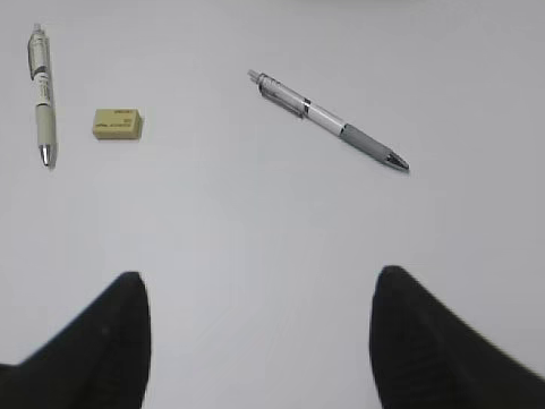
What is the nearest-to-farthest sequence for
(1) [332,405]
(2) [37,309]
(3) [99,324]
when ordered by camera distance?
(3) [99,324] < (1) [332,405] < (2) [37,309]

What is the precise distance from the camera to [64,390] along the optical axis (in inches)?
2.99

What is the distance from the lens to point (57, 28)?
18.93 inches

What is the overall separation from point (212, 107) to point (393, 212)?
16.1 cm

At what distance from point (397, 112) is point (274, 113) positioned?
0.092m

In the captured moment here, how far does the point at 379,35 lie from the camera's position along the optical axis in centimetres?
45.0

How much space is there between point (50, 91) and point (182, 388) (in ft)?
0.859

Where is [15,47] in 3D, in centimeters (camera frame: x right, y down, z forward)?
(-22.0, -13.5, 47.4)

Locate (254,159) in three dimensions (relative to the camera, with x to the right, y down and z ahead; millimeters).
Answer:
(-13, -33, 406)

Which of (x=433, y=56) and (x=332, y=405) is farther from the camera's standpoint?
(x=433, y=56)

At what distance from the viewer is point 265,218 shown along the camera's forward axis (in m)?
0.383

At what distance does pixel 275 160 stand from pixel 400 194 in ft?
0.300

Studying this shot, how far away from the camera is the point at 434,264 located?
1.179ft

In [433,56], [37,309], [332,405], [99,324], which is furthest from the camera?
[433,56]

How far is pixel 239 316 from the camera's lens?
13.91 inches

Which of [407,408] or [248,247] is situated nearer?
[407,408]

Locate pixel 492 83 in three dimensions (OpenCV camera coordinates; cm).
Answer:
(16.5, -9.1, 42.0)

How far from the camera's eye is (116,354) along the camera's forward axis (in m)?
0.096

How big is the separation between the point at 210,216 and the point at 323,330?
110 millimetres

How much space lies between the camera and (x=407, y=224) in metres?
0.373

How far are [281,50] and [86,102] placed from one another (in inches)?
6.37

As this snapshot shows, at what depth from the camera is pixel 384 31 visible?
1.484 ft

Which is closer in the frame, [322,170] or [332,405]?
[332,405]
